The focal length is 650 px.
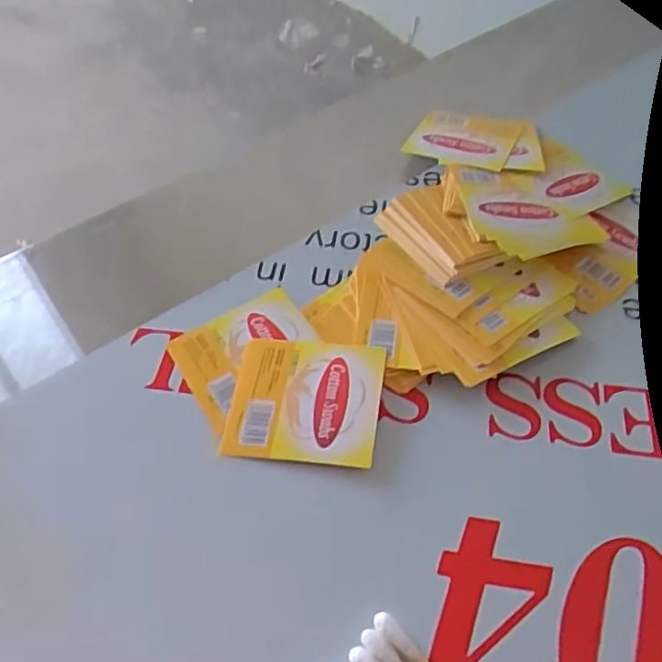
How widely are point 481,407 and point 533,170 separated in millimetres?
102

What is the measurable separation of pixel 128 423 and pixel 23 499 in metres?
0.034

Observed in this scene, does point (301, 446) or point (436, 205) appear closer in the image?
point (301, 446)

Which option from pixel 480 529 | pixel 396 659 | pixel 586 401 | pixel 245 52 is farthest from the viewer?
pixel 245 52

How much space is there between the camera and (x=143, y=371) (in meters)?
0.205

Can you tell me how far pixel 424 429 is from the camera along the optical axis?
0.189 m

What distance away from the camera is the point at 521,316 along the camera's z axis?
20.4cm

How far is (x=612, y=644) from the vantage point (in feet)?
0.504

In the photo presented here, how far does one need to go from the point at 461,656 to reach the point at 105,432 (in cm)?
11.4

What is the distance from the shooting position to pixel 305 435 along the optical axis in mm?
186

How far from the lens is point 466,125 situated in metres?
0.267

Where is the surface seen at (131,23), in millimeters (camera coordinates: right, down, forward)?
(-364, -562, 1196)

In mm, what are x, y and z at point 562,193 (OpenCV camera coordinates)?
(84, -50, 239)

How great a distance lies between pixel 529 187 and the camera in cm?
23.9

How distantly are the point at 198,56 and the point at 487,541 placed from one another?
1.225 m

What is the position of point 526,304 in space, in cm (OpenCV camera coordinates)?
(6.2, -0.9, 20.8)

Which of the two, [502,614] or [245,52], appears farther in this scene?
[245,52]

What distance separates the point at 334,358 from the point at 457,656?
0.288ft

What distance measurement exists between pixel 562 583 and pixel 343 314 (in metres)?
0.101

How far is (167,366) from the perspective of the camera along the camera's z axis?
0.675 feet

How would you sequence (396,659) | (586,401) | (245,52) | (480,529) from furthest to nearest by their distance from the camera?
1. (245,52)
2. (586,401)
3. (480,529)
4. (396,659)

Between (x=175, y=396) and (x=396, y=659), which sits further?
(x=175, y=396)

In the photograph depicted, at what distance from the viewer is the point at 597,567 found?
0.165 m
